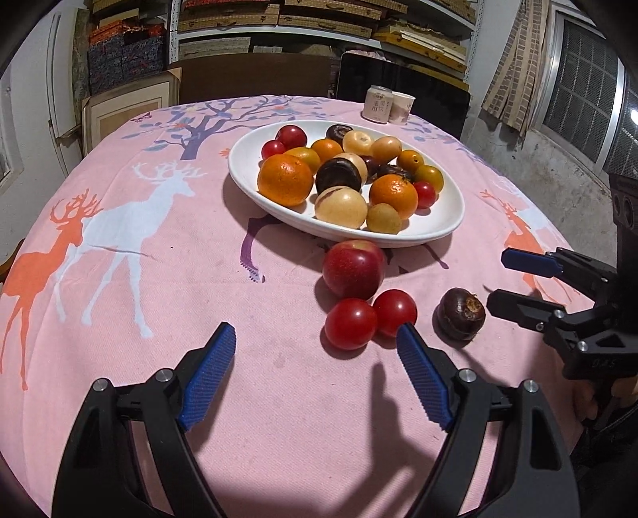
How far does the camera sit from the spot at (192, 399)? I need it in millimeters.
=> 66 mm.
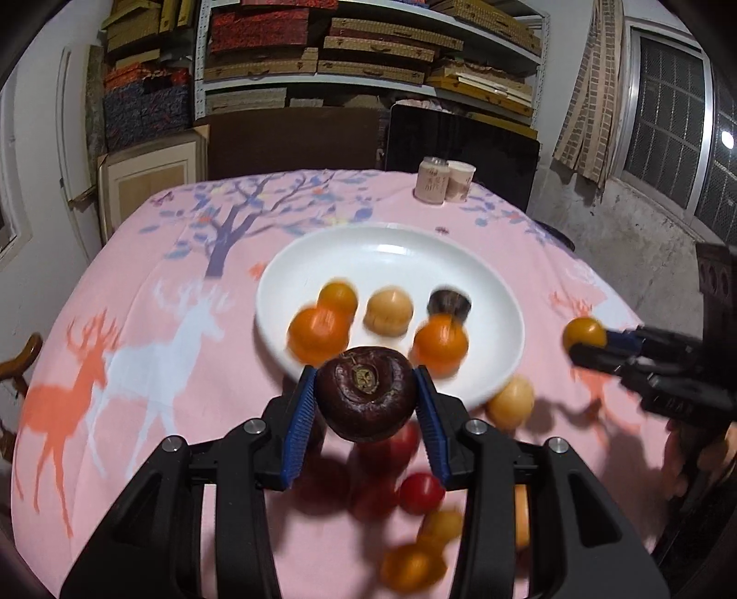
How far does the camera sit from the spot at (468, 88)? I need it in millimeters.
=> 1089 mm.
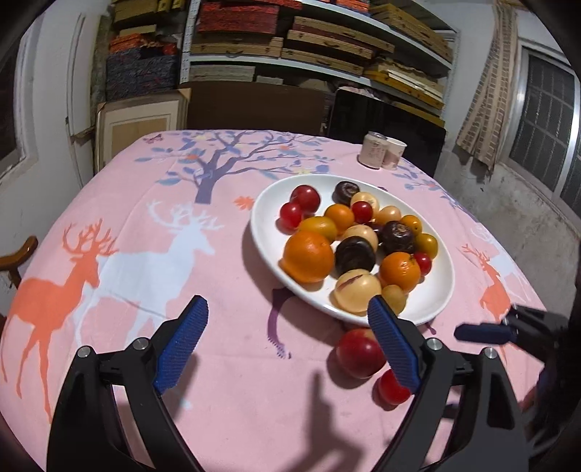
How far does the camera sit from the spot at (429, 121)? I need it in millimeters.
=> 1243 mm.
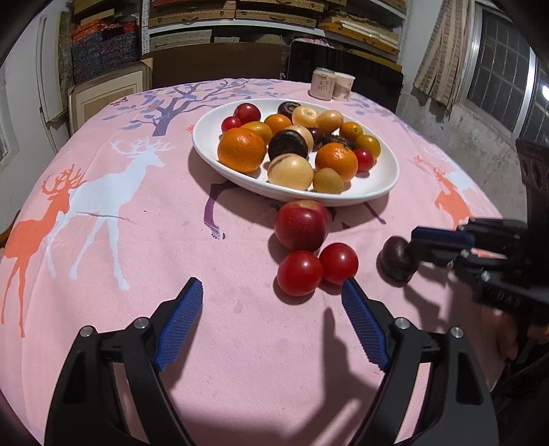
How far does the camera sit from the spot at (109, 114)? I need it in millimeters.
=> 342 mm.
